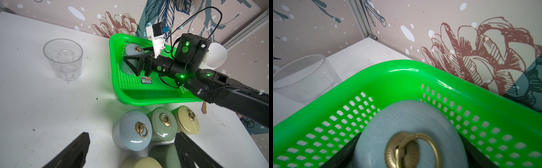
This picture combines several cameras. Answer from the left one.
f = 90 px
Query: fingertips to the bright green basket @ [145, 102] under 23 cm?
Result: yes
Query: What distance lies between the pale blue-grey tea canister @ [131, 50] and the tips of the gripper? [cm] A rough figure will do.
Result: 26 cm
